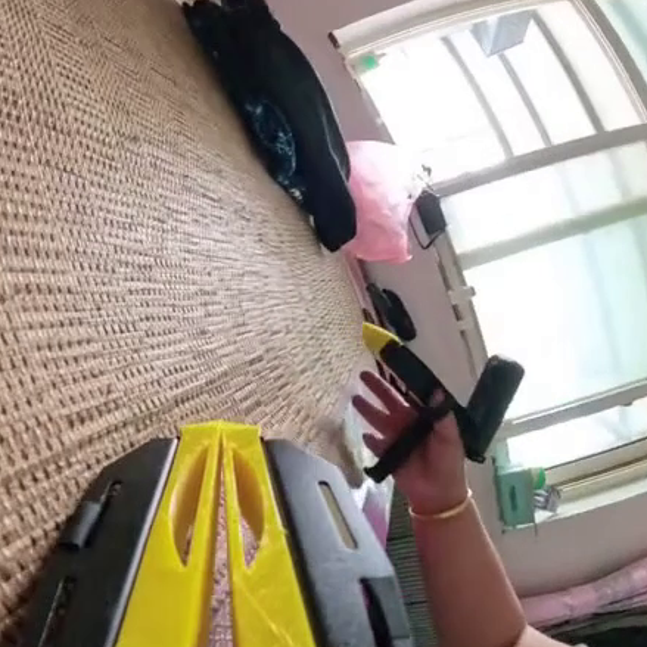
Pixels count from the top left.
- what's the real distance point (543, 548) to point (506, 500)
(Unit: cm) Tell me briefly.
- It comes to 39cm.
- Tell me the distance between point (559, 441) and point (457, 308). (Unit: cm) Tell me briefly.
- Estimated: 87cm.
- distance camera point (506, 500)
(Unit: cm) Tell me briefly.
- Its depth is about 176cm.
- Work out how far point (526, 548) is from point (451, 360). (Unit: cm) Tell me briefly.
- I get 103cm.
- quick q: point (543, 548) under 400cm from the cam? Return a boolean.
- True
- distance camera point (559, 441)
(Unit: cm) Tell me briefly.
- It's 194cm away.
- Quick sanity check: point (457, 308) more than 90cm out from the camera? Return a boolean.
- True
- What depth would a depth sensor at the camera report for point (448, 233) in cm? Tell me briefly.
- Close to 190cm.
